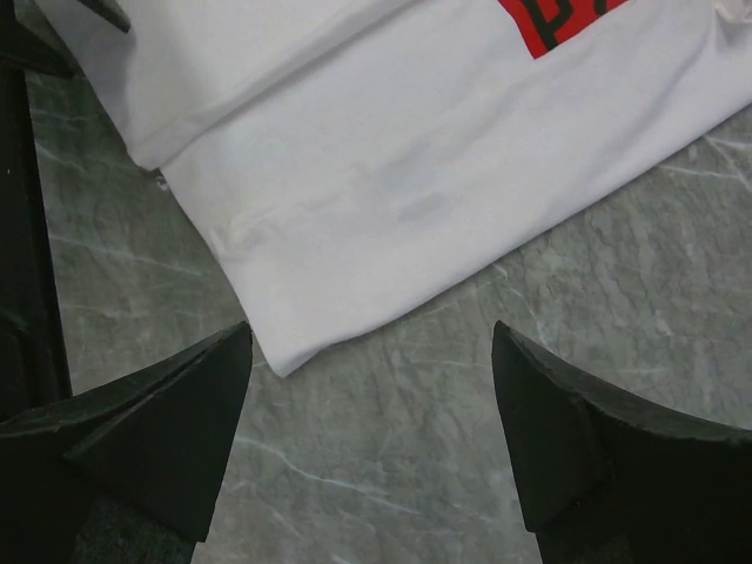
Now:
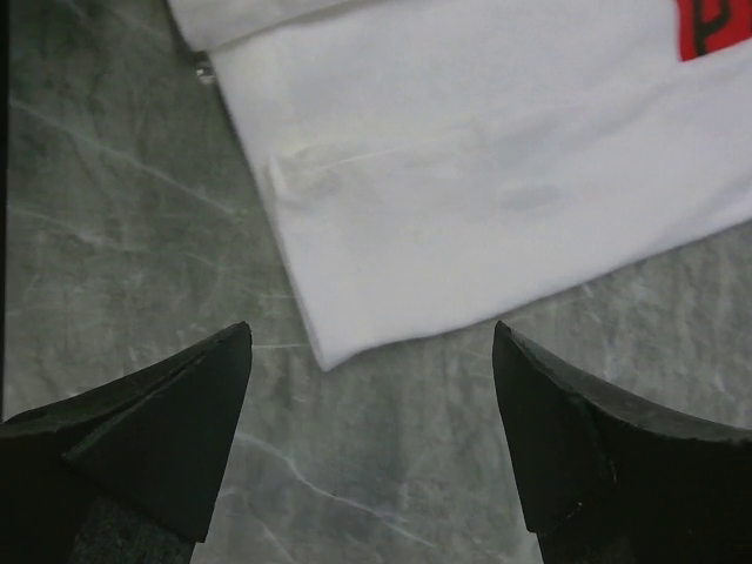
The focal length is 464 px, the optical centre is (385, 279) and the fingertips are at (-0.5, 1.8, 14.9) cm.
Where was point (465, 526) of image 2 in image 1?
[442, 493]
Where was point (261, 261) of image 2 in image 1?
[227, 305]
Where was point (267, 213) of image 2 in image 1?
[222, 269]
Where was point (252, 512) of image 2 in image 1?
[260, 499]
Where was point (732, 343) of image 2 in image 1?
[667, 288]
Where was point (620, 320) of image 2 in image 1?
[542, 289]
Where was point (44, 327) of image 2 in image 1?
[94, 381]
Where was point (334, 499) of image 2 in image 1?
[323, 482]
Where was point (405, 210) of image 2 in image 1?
[319, 242]
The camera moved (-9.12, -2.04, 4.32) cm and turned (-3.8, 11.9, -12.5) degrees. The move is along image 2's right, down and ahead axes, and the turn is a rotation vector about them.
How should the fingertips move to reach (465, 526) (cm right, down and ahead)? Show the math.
Match in image 1: (442, 493)
Lens distortion: small
Corrected for the turn = (442, 493) rotated by (3.8, -11.9, 12.5) degrees = (302, 455)
Disparity in x = 302 − 465 = -163 px
Pixels from centre = 302 − 385 = -83 px
Depth = (focal length × move right − pixels from centre × move ahead) ÷ disparity = (464 × (-9.12) − (-83) × 4.32) ÷ (-163) = (-4231.68 − (-358.56)) ÷ (-163) = -3873.12 ÷ (-163) = 23.8 cm
Right of the camera ≈ 4.2 cm
Down from the camera ≈ 12.9 cm
From the fingertips = (right, down, depth) − fingertips = (4.2, 12.9, 23.8) − (-0.5, 1.8, 14.9) = (4.7, 11.1, 8.9) cm
Between the fingers? no
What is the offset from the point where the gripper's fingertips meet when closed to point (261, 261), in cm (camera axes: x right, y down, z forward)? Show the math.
Match in image 1: (227, 305)
Lens distortion: small
Corrected for the turn = (227, 305) rotated by (3.8, -11.9, 12.5) degrees = (111, 226)
Disparity in x = 111 − 261 = -150 px
Pixels from centre = 111 − 385 = -274 px
Depth = (focal length × move right − pixels from centre × move ahead) ÷ disparity = (464 × (-9.12) − (-274) × 4.32) ÷ (-150) = (-4231.68 − (-1183.68)) ÷ (-150) = -3048 ÷ (-150) = 20.3 cm
Right of the camera = (x − centre x) × depth ÷ focal length = (261 − 385) × 20.3 ÷ 464 = -5.4 cm
Down from the camera = (y − centre y) × depth ÷ focal length = (261 − 279) × 20.3 ÷ 464 = -0.8 cm
From the fingertips = (right, down, depth) − fingertips = (-5.4, -0.8, 20.3) − (-0.5, 1.8, 14.9) = (-4.9, -2.6, 5.4) cm
Between the fingers? no
